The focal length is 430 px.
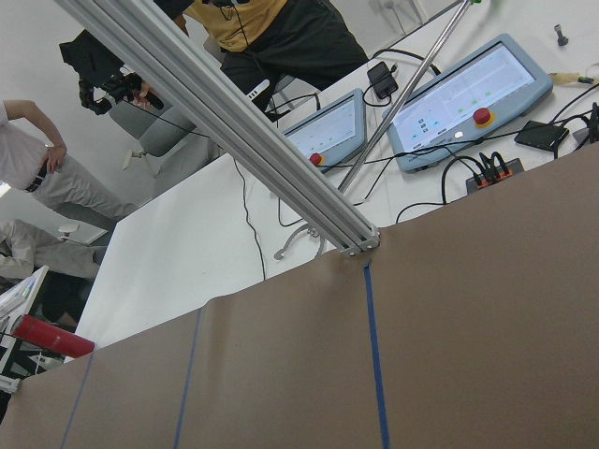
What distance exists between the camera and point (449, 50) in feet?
3.321

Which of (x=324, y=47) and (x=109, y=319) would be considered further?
(x=324, y=47)

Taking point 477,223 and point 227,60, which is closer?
point 477,223

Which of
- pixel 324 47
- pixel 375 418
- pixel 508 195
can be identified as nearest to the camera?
pixel 375 418

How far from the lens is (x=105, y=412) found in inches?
36.19

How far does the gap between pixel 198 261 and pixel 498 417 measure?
91.0 cm

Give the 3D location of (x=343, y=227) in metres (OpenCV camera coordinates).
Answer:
(0.064, 0.007, 0.651)

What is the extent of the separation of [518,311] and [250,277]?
0.645 meters

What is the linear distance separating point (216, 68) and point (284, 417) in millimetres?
482

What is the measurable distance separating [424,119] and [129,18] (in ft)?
2.090

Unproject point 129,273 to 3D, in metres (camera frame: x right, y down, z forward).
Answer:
(-0.570, 0.169, 1.444)

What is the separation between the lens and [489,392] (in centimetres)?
47.6

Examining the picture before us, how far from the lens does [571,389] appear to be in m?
0.430

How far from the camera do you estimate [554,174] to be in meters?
0.564

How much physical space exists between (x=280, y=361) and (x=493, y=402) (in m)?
0.328

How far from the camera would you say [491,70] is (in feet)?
2.778

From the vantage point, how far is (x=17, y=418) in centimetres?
116.1

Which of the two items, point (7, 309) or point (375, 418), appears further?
point (7, 309)

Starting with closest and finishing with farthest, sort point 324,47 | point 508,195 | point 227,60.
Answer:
point 508,195, point 324,47, point 227,60

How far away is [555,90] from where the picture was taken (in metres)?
0.759

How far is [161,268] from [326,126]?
0.664m

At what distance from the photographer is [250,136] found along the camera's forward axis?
52.3cm

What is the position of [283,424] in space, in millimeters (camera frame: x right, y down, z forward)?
(-25, 290, 623)
